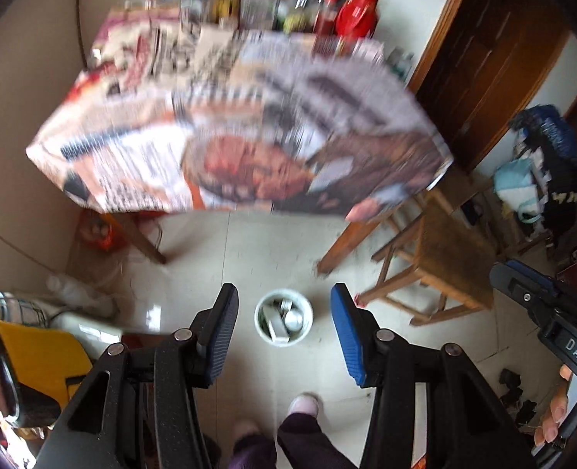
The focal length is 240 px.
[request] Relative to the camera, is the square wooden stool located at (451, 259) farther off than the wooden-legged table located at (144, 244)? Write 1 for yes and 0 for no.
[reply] 0
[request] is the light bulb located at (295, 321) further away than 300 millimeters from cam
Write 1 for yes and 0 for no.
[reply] 1
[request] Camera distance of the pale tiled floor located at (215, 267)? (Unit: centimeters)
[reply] 92.3
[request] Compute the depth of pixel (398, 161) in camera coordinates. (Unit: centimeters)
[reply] 31.4
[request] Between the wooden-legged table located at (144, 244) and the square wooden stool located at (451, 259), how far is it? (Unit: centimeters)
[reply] 97.3
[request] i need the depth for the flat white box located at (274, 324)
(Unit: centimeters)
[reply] 73.7
